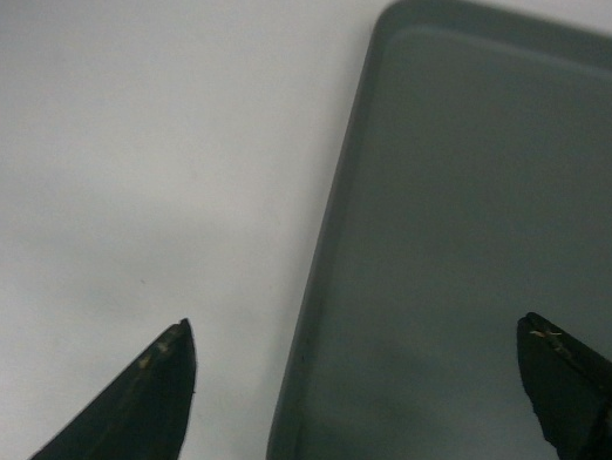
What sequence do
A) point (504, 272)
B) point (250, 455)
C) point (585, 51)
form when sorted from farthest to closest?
point (585, 51), point (504, 272), point (250, 455)

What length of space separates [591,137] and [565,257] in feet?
0.217

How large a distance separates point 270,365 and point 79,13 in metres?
0.195

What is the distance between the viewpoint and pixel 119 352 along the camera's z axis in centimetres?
17.1

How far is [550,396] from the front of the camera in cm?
8.7

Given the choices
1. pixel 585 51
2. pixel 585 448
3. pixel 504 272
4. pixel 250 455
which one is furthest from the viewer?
pixel 585 51

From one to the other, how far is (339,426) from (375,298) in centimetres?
4.7

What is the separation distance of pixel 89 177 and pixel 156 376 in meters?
0.144

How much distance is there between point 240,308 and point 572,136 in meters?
0.171

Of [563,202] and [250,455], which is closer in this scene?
[250,455]

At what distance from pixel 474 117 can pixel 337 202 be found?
0.084 m

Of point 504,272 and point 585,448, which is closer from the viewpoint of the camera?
point 585,448

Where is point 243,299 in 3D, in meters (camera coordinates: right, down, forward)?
(-0.024, 0.026, 0.181)

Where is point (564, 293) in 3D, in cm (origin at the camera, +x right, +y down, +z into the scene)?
(10.3, 2.5, 18.7)

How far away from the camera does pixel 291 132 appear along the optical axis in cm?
21.5

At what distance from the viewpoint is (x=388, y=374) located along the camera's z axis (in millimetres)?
169

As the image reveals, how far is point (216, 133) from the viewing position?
0.213m

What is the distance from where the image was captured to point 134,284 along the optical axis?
0.182m

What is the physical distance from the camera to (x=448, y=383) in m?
0.169

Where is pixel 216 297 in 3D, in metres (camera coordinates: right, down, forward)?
(-0.034, 0.026, 0.181)

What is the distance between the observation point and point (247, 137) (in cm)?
21.2

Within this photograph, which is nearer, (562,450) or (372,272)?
(562,450)

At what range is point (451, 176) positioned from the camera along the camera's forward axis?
205 mm
